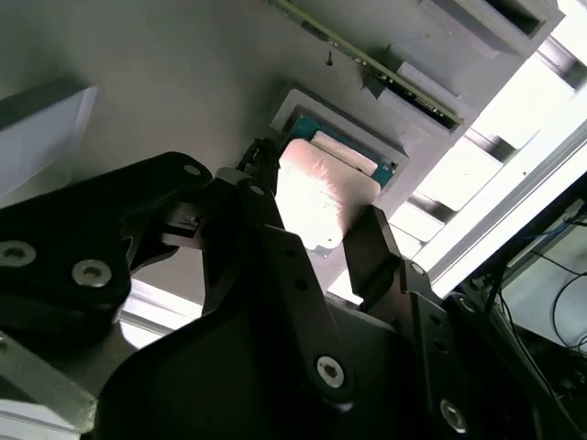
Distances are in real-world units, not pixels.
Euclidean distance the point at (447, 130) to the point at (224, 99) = 87 mm.
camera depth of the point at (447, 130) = 130 mm.
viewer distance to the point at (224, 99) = 148 mm.
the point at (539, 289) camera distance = 1170 mm.
